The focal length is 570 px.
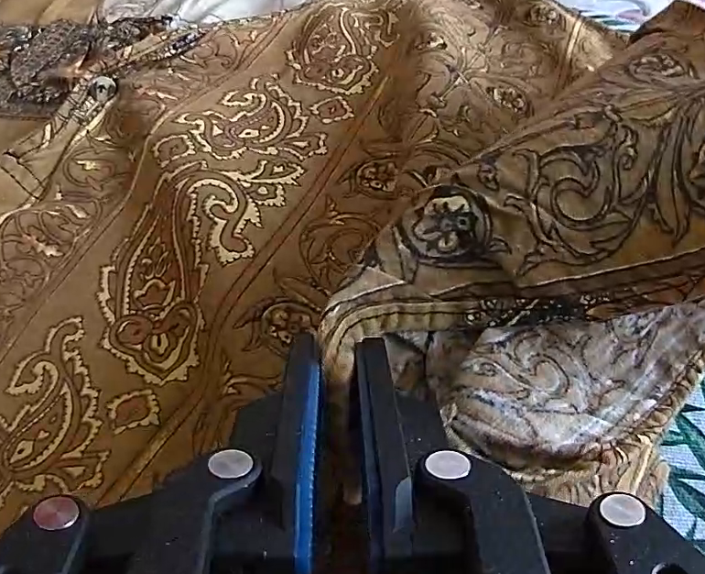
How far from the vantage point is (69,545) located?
6.2 centimetres

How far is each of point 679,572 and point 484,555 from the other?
0.089ft

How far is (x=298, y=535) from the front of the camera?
7.1cm

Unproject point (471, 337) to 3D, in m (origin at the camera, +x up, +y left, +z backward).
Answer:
(-0.012, -0.028, -0.131)

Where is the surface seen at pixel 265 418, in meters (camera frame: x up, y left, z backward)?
(-0.023, 0.015, -0.095)

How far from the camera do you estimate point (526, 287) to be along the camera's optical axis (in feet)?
0.431

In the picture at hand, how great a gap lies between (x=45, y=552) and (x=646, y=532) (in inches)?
3.12

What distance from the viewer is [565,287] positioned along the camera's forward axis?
12.9cm

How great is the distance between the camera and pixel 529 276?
131mm

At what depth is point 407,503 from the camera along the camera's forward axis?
0.251 feet

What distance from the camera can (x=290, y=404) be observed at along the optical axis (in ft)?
0.313

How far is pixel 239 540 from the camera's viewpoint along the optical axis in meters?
0.070

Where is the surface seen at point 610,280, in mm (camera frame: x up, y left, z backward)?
(0, -62, -126)

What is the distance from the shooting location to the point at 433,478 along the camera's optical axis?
78mm
